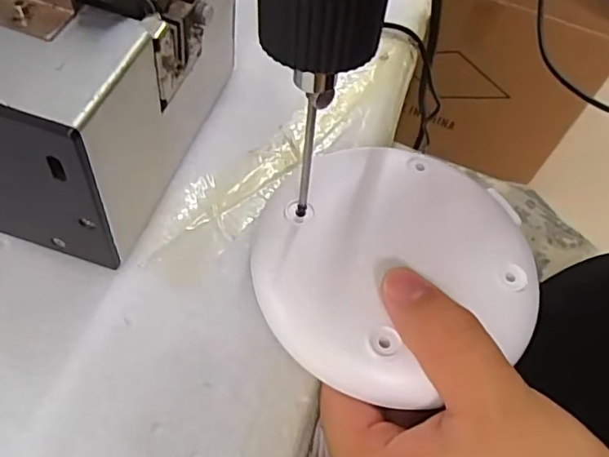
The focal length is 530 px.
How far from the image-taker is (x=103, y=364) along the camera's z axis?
0.183 metres

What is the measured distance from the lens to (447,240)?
0.675ft

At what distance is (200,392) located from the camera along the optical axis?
181mm

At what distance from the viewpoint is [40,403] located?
173 millimetres

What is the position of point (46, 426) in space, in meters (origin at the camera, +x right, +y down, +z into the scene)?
(-0.082, 0.063, 0.169)

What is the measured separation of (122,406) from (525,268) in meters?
0.151

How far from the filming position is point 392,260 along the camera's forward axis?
194 mm

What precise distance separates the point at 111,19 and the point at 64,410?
126mm

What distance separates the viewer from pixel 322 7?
0.406ft

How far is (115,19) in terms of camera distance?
16.8 cm

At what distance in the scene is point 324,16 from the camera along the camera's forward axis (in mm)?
126

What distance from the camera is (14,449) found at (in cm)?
16.5

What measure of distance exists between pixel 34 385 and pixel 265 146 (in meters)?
0.134

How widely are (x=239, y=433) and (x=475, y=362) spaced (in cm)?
7.9

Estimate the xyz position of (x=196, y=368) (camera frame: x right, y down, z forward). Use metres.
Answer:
(-0.038, 0.049, 0.186)

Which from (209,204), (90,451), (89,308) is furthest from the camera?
(209,204)

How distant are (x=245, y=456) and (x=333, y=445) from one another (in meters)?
0.029

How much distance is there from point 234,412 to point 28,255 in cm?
9.9

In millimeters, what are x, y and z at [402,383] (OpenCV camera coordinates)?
(33, 52, 179)

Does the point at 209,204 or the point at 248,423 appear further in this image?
the point at 209,204

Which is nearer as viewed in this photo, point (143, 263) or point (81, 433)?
point (81, 433)

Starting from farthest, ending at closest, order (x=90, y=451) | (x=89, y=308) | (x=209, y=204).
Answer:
(x=209, y=204) > (x=89, y=308) > (x=90, y=451)

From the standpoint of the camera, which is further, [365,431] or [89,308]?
[89,308]
